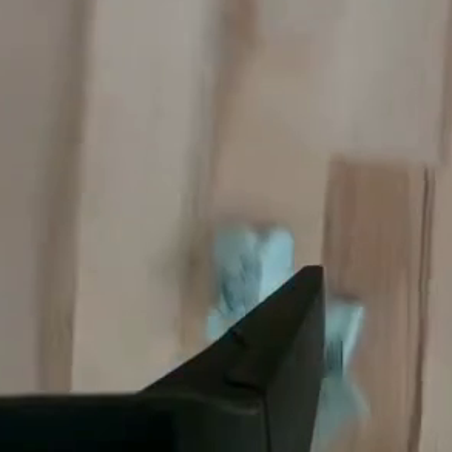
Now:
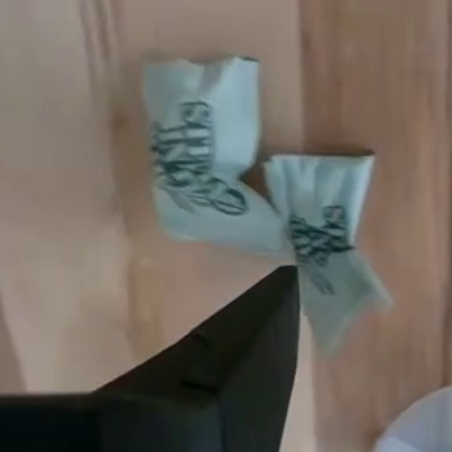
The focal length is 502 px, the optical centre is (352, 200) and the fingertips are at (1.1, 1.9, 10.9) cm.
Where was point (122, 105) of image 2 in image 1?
[198, 251]
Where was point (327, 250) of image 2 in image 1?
[327, 369]
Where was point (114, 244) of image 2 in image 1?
[170, 350]
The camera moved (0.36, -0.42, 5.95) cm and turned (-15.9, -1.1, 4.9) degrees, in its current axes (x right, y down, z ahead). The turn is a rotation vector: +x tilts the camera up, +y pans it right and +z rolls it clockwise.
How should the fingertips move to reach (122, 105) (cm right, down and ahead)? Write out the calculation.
Match in image 1: (198, 251)
Lens distortion: small
With the camera's turn undone = (198, 251) rotated by (15.9, 1.1, -4.9) degrees = (206, 124)
Disparity in x = 206 − 122 = 84 px
Pixels from centre = 206 − 352 = -146 px
Depth = (focal length × move right − pixels from centre × move ahead) ÷ disparity = (502 × 0.36 − (-146) × 5.95) ÷ 84 = (180.72 − (-868.7)) ÷ 84 = 1049.42 ÷ 84 = 12.5 cm
Right of the camera = (x − centre x) × depth ÷ focal length = (122 − 352) × 12.5 ÷ 502 = -5.7 cm
Down from the camera = (y − centre y) × depth ÷ focal length = (105 − 200) × 12.5 ÷ 502 = -2.4 cm
Offset = (right, down, depth) − fingertips = (-5.7, -2.4, 12.5) − (1.1, 1.9, 10.9) = (-6.8, -4.3, 1.6) cm
Would the fingertips close on that exact spot? no
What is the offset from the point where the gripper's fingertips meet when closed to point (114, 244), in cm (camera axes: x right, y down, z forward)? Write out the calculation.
Match in image 1: (170, 350)
Lens distortion: small
With the camera's turn undone = (170, 350) rotated by (15.9, 1.1, -4.9) degrees = (196, 220)
Disparity in x = 196 − 114 = 82 px
Pixels from centre = 196 − 352 = -156 px
Depth = (focal length × move right − pixels from centre × move ahead) ÷ disparity = (502 × 0.36 − (-156) × 5.95) ÷ 82 = (180.72 − (-928.2)) ÷ 82 = 1108.92 ÷ 82 = 13.5 cm
Right of the camera = (x − centre x) × depth ÷ focal length = (114 − 352) × 13.5 ÷ 502 = -6.4 cm
Down from the camera = (y − centre y) × depth ÷ focal length = (244 − 200) × 13.5 ÷ 502 = 1.2 cm
Offset = (right, down, depth) − fingertips = (-6.4, 1.2, 13.5) − (1.1, 1.9, 10.9) = (-7.5, -0.7, 2.6) cm
Would the fingertips close on that exact spot? no
